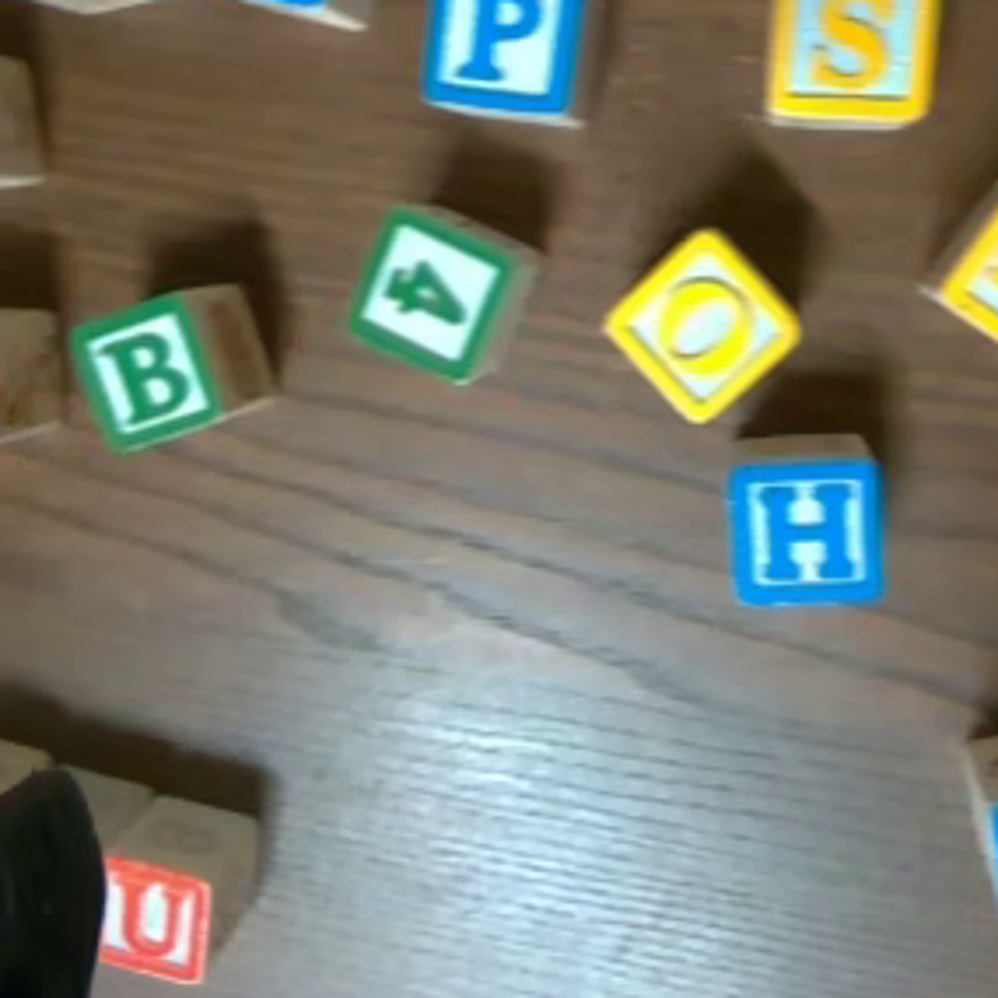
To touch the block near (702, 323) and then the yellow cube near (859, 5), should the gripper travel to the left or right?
right
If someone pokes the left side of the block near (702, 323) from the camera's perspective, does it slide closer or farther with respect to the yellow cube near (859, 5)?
closer
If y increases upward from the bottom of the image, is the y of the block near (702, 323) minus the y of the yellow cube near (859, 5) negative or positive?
negative
